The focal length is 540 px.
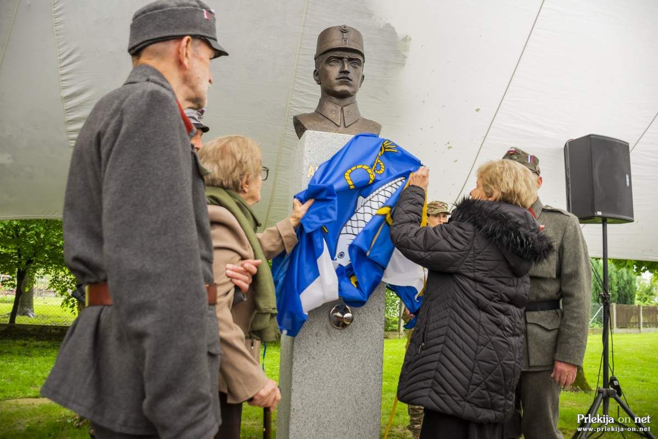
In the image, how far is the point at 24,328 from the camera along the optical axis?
11.3 m

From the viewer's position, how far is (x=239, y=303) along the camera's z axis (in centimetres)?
199

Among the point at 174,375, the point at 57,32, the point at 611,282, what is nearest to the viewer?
the point at 174,375

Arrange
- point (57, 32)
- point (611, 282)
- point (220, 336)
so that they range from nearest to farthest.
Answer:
point (220, 336) < point (57, 32) < point (611, 282)

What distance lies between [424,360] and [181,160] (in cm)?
145

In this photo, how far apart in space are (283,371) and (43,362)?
7.19 m

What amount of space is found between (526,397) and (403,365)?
32.1 inches

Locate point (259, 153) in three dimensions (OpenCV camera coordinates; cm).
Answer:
(-26, -24, 198)

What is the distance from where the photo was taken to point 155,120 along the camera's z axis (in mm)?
1049

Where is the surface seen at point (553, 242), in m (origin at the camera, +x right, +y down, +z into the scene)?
(0.99, 0.10, 2.35)

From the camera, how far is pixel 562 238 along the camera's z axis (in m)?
2.73

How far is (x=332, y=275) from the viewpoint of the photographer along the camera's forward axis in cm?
259

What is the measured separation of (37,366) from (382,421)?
226 inches

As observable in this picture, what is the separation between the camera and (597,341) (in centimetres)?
1739

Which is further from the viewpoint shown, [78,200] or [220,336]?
[220,336]

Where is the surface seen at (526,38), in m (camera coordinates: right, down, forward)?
(1.99, -1.83, 5.41)

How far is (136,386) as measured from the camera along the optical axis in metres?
1.04

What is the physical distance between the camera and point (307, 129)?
3.08 m

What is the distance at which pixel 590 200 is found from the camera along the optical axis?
4.46m

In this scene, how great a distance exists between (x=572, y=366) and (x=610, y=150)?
8.75 feet

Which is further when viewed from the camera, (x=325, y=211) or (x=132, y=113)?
(x=325, y=211)

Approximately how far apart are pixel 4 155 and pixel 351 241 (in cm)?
438

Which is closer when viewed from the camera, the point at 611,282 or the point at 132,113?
the point at 132,113
